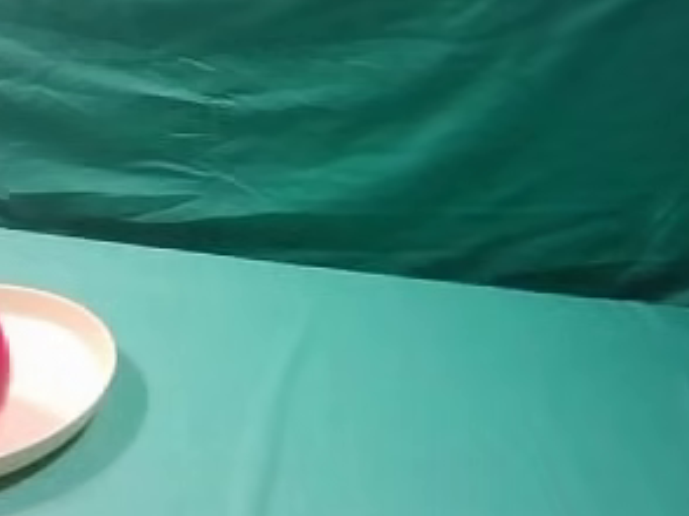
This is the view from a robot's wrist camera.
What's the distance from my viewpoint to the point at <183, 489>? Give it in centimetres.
59.4 centimetres

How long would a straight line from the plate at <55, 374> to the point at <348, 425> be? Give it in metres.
0.174 metres

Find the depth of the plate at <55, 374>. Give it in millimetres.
674 millimetres

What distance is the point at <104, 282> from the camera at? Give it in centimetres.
77.7 centimetres

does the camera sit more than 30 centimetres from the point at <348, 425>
Yes

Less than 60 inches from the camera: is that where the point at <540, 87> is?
Yes

